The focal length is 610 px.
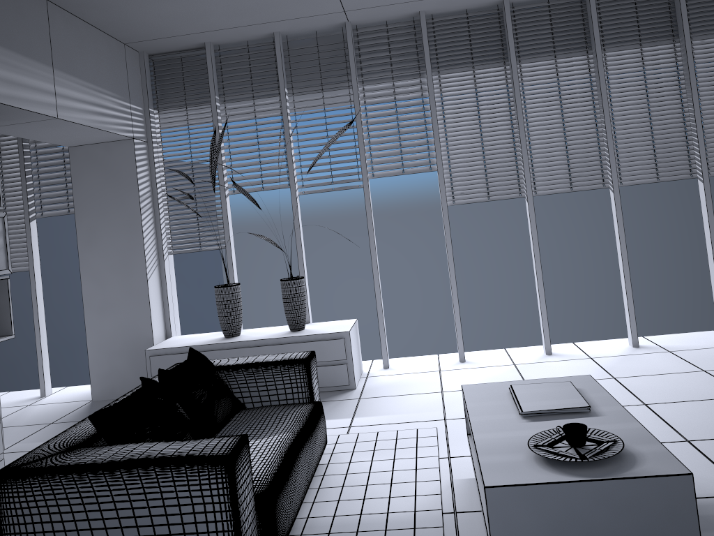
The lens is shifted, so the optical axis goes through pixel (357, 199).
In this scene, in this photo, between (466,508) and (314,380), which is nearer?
(466,508)

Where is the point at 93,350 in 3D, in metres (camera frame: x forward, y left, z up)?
(5.33, 2.28, -1.30)

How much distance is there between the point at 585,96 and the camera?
531 cm

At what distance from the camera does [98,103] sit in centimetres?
481

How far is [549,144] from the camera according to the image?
536 centimetres

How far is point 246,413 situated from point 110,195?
275cm

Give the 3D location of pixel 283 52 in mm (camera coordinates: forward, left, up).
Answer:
(5823, 697, 1391)

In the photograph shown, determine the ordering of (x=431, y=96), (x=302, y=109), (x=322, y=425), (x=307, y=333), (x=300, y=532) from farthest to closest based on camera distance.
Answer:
(x=302, y=109), (x=431, y=96), (x=307, y=333), (x=322, y=425), (x=300, y=532)

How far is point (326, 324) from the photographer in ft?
17.2

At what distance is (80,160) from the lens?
5388 millimetres

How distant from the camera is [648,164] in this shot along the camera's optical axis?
5.24 metres

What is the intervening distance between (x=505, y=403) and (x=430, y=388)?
182 cm

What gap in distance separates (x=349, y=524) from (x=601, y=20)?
4.51 meters

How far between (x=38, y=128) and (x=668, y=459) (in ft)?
14.3

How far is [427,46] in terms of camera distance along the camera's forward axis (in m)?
5.35

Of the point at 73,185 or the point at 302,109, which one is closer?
the point at 73,185

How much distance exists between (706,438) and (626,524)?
1507 millimetres

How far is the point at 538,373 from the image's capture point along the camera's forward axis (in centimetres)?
464

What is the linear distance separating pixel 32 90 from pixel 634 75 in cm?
468

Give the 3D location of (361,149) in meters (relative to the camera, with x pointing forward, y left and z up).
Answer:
(5.39, -0.04, 0.44)

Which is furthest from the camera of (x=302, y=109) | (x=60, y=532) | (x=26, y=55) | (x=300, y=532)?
(x=302, y=109)

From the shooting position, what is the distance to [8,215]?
589 centimetres

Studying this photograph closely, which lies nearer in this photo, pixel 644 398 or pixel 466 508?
pixel 466 508
